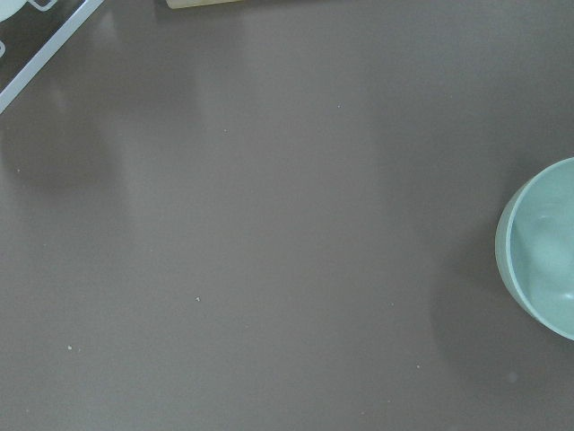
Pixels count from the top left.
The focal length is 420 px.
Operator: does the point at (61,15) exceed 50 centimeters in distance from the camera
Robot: No.
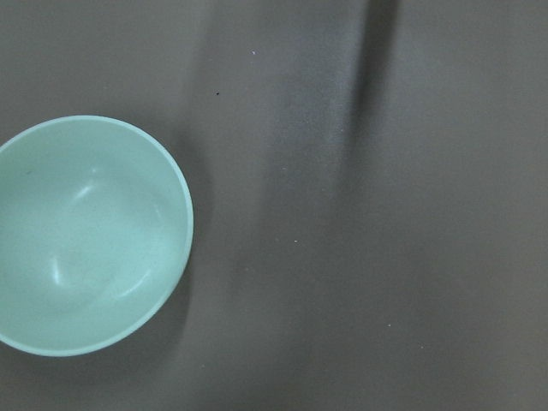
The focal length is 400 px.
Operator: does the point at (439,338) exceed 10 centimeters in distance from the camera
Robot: Yes.
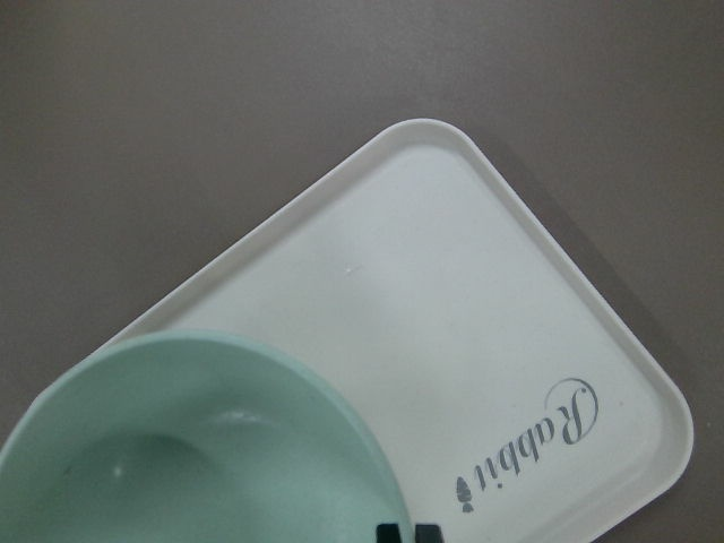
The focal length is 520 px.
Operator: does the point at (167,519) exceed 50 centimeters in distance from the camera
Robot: No.
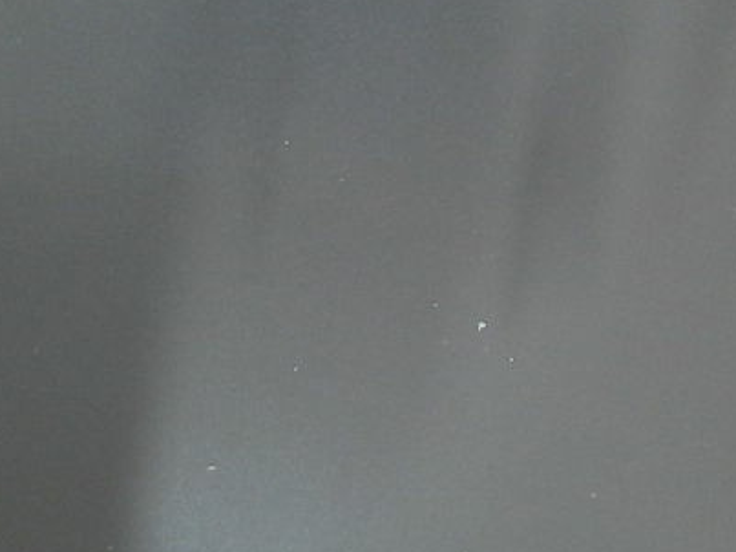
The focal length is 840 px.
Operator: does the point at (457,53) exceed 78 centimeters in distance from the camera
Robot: No.
